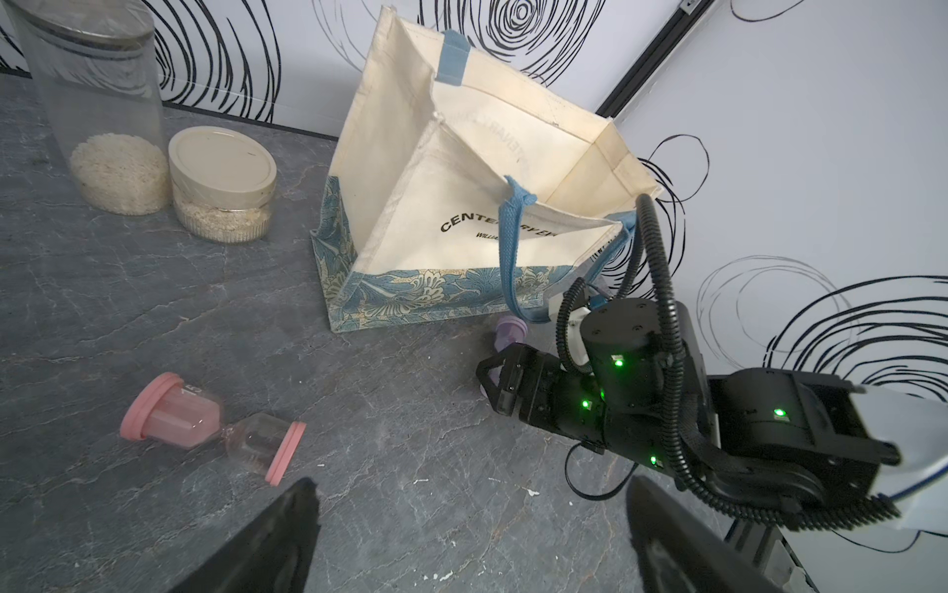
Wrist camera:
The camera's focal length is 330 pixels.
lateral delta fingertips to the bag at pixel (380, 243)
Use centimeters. Best guess: 7.2 cm to the left.
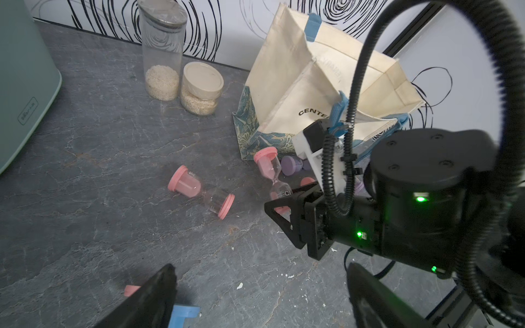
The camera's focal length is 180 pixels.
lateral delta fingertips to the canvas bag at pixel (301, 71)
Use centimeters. Best guess: 5.7 cm to the right.
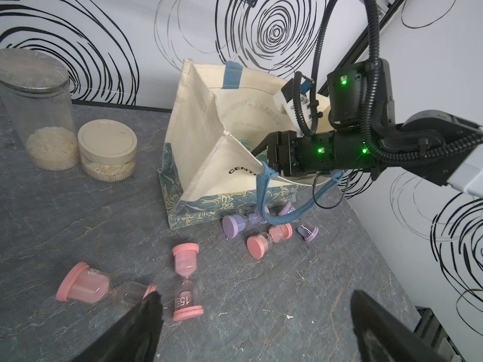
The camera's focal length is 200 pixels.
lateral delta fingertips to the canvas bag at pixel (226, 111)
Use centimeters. Best guess: 5.4 cm to the left.
